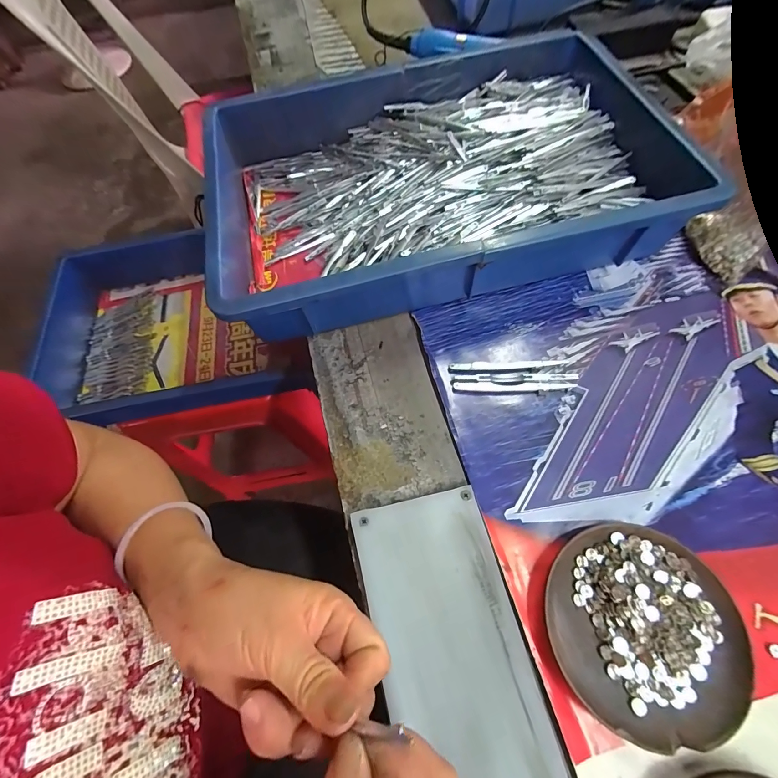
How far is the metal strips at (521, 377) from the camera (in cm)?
31.2
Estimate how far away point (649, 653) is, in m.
0.220
